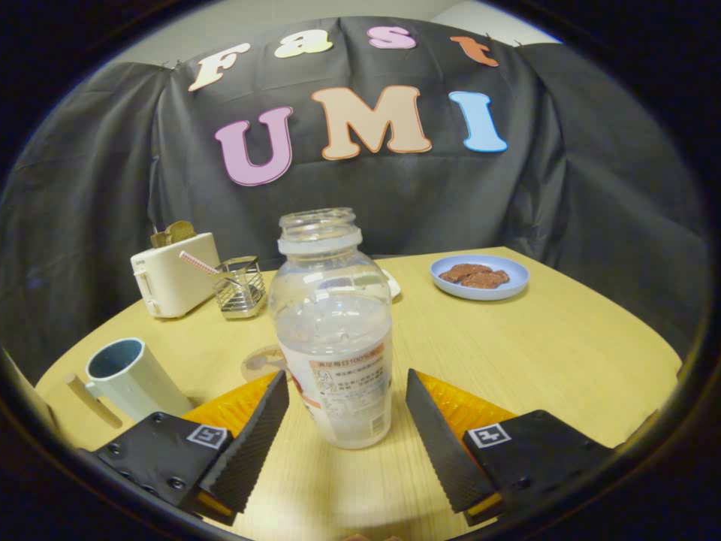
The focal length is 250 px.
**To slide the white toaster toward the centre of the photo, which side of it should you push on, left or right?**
Left

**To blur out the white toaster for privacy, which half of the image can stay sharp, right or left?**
Right

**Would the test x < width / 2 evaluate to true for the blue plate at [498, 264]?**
No

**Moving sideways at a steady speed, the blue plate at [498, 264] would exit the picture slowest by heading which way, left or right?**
Left

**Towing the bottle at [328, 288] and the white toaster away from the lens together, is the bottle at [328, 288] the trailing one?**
Yes

